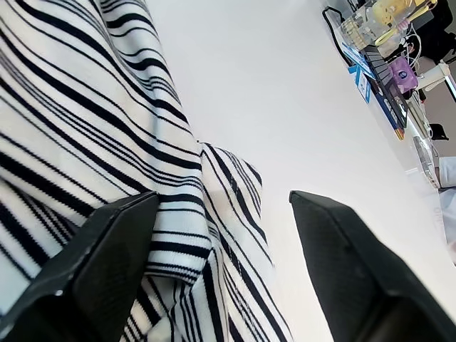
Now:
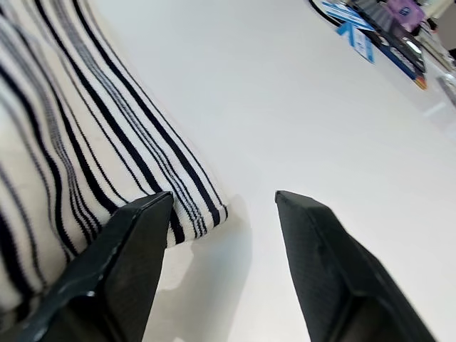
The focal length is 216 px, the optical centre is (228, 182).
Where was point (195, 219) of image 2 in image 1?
moved
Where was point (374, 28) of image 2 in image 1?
[375, 78]
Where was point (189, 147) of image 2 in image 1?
moved
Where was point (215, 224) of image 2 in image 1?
moved
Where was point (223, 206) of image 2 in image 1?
moved
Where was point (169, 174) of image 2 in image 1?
moved
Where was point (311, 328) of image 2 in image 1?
on the gripper
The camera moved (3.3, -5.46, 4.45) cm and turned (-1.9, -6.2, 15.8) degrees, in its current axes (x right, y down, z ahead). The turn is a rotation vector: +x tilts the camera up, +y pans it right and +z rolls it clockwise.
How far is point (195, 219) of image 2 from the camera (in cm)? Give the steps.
Same point in image 1: it moved, so can't triangulate
Depth: about 10.5 cm
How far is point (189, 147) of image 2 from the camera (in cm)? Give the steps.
Same point in image 1: it moved, so can't triangulate
Depth: about 11.9 cm
